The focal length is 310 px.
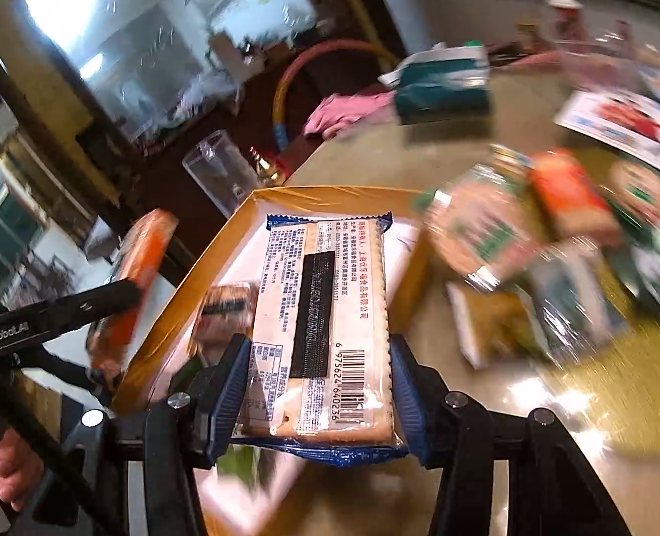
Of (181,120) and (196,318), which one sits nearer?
(196,318)

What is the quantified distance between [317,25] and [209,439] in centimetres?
155.6

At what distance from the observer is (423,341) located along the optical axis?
0.247 meters

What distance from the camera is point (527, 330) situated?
0.165 meters

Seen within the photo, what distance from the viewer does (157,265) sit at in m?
0.176

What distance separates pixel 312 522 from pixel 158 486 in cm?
20.9

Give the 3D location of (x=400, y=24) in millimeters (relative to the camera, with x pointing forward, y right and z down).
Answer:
(1387, 436, -1436)

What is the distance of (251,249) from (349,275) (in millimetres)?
256

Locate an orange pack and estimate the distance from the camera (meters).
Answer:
(573, 196), 0.201 meters

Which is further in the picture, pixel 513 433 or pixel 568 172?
pixel 568 172

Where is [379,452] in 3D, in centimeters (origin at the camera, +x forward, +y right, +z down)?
(8.9, 1.7, 6.1)

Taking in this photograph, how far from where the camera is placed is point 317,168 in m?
0.490

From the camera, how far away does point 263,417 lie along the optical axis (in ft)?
0.335

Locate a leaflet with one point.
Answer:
(644,126)

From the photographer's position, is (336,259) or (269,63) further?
(269,63)

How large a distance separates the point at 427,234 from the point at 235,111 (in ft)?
3.629

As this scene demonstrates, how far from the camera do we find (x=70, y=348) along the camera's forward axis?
6.802 feet

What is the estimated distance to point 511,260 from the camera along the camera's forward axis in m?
0.190

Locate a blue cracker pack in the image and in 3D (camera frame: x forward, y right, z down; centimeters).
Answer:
(321, 312), at (12.3, -0.3, 1.8)

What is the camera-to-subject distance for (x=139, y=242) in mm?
172
